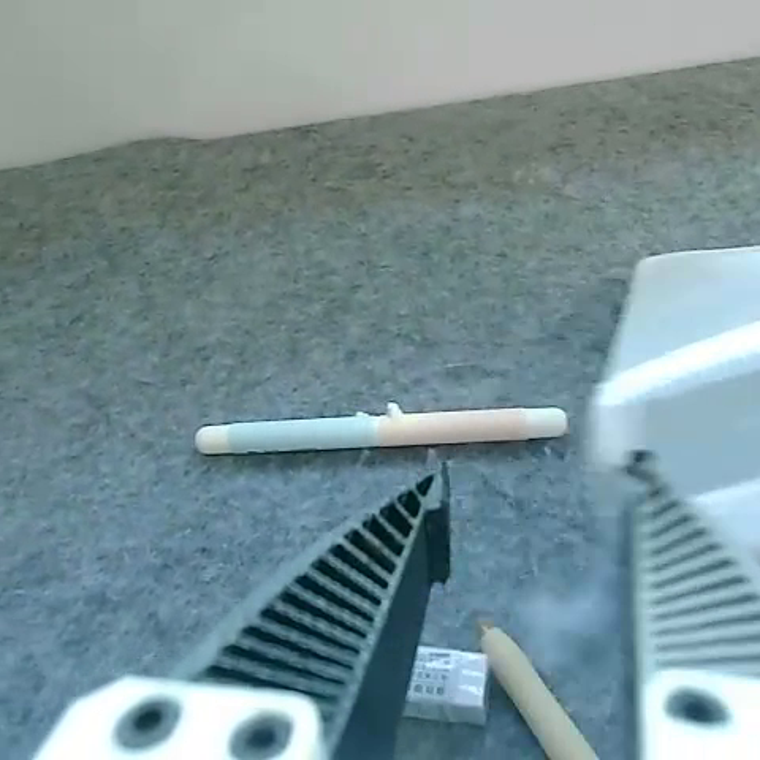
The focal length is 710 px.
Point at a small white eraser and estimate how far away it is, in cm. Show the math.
Pixel: (445, 680)
Endpoints: (444, 720), (452, 649)
Span in pixels = √((452 − 444)² + (720 − 649)²) = 71 px
Real span ≈ 1.9 cm
Depth = focal length × real span / span in pixels = 710 × 1.9 / 71 = 19.0 cm
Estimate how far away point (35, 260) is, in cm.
37.0
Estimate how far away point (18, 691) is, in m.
0.222
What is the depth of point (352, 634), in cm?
9.4
